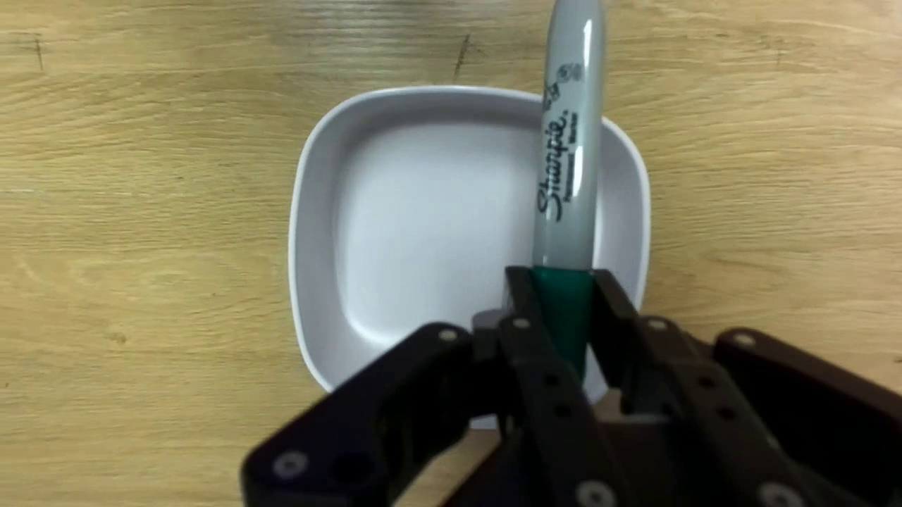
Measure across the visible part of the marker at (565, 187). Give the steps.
Physical size ≈ 1.8 cm
Endpoints: (537, 186), (597, 189)
Size in pixels = √((597 - 537)² + (189 - 186)²) = 60 px
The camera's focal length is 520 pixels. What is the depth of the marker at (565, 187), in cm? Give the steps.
Depth = focal length · physical size / size in pixels = 520 · 1.8 / 60 = 15.6 cm
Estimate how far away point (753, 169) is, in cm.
30.9
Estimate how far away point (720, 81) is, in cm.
29.6
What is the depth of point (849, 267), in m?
0.33
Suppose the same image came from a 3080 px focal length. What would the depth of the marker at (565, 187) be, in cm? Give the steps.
Depth = focal length · physical size / size in pixels = 3080 · 1.8 / 60 = 92.4 cm
